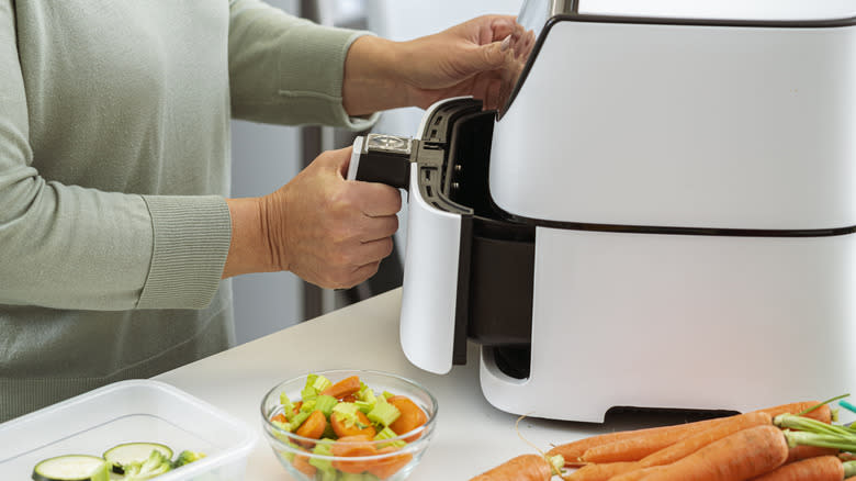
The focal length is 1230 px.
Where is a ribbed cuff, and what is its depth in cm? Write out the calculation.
Position in the image: (186, 250)
Edges: (172, 308), (199, 196)
Span in the image = √((199 - 172)² + (308 - 196)²) = 115 px
True span ≈ 8.8 cm
Distance = focal length × true span / span in the image = 1230 × 8.8 / 115 = 94.1 cm
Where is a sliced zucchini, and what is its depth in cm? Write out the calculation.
Position in the image: (134, 454)
Edges: (104, 458), (169, 447)
Span in the image = √((169 - 104)² + (458 - 447)²) = 66 px
True span ≈ 4.5 cm
Distance = focal length × true span / span in the image = 1230 × 4.5 / 66 = 83.9 cm
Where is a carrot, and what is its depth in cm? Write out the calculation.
Position in the image: (671, 434)
Edges: (548, 454), (826, 405)
Span in the image = √((826 - 548)² + (454 - 405)²) = 282 px
True span ≈ 19.5 cm
Distance = focal length × true span / span in the image = 1230 × 19.5 / 282 = 85.1 cm
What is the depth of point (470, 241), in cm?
85.2
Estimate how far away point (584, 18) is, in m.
0.802
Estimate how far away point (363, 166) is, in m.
0.939
